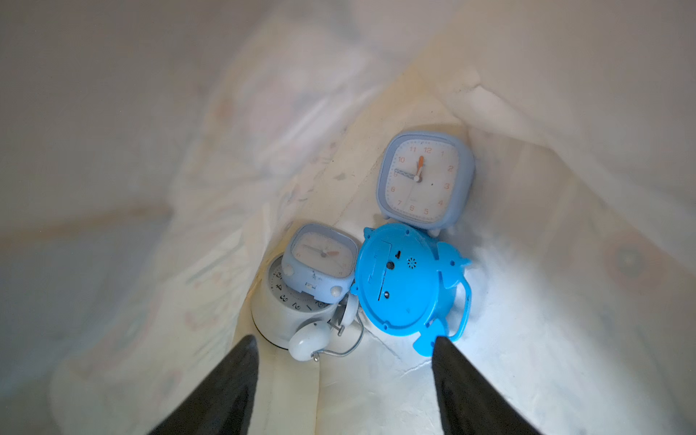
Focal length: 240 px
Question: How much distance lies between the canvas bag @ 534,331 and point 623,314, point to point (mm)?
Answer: 53 mm

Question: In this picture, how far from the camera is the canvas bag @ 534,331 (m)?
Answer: 0.193 m

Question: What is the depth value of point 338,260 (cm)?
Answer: 30.2 cm

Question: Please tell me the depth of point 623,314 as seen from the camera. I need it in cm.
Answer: 16.2 cm

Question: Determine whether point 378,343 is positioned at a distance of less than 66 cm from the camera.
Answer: yes

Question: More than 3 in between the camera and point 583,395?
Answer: yes

